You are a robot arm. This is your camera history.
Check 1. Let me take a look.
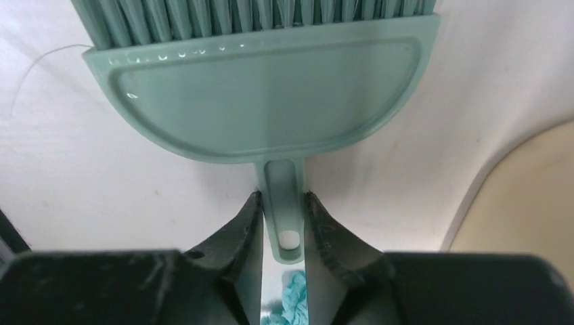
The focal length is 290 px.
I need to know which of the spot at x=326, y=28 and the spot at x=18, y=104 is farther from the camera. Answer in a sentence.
For the spot at x=326, y=28 versus the spot at x=18, y=104, the deeper object is the spot at x=18, y=104.

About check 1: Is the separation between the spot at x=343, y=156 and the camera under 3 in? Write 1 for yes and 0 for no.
0

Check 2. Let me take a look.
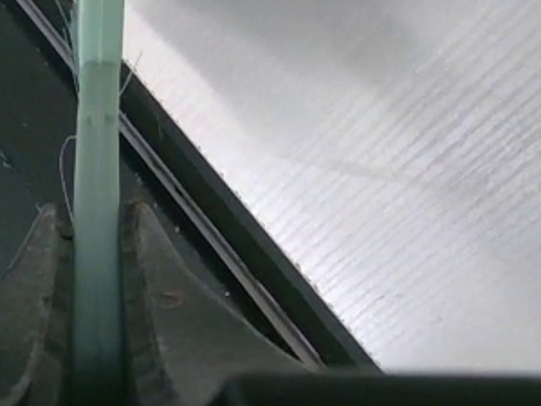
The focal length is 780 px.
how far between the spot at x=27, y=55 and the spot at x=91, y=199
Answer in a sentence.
A straight line from the spot at x=27, y=55 to the spot at x=91, y=199 would be 10.6 in long.

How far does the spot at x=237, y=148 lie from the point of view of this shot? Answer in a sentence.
From where the picture was taken, the spot at x=237, y=148 is about 12.5 in away.

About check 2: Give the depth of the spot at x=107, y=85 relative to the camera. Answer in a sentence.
The z-distance from the camera to the spot at x=107, y=85 is 4.8 in.

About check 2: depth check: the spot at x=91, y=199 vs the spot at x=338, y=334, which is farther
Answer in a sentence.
Of the spot at x=91, y=199 and the spot at x=338, y=334, the more distant from the viewpoint is the spot at x=338, y=334.

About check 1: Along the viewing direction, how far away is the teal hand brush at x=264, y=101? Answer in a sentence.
The depth of the teal hand brush at x=264, y=101 is 4.3 in.

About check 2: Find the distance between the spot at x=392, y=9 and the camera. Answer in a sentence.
The spot at x=392, y=9 is at a depth of 10.6 in.

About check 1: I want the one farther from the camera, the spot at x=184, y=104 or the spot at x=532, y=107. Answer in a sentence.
When the spot at x=184, y=104 and the spot at x=532, y=107 are compared by camera distance, the farther is the spot at x=532, y=107.

